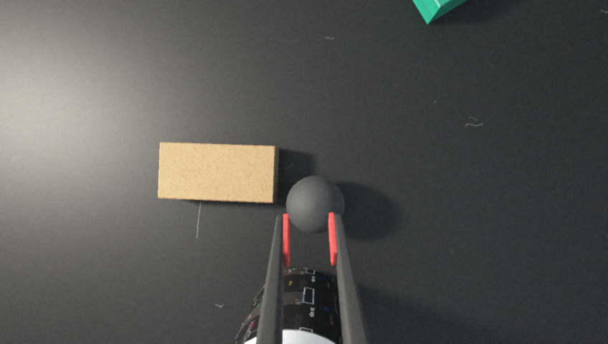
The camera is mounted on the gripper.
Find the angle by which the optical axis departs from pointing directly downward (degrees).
2°

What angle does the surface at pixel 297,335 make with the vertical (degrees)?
45°

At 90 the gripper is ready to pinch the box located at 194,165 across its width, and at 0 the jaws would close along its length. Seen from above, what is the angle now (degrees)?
4°

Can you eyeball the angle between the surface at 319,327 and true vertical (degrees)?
0°

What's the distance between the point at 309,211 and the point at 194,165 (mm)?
87 millimeters

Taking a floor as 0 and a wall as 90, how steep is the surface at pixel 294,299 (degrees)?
90°

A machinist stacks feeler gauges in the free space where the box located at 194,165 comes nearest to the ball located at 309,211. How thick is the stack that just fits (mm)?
9 millimeters

